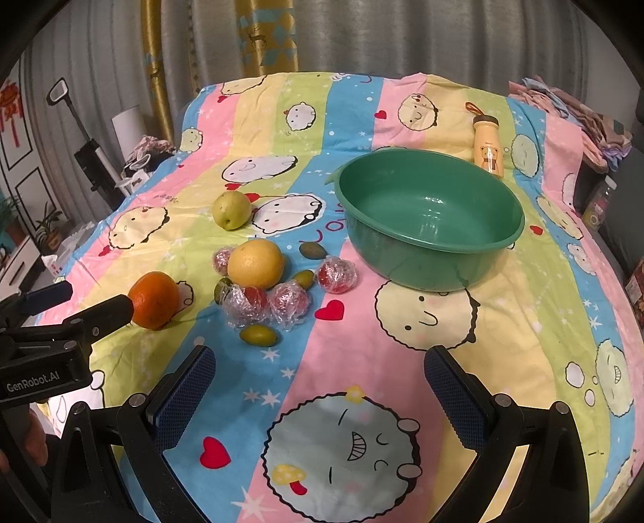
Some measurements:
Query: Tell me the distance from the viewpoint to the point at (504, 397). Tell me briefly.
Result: Close to 0.059 m.
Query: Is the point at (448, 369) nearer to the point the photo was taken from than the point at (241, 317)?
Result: Yes.
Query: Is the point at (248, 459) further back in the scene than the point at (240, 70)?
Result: No.
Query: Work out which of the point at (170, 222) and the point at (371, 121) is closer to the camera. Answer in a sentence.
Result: The point at (170, 222) is the nearer one.
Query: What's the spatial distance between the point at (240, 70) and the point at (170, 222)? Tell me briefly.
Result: ~0.899 m
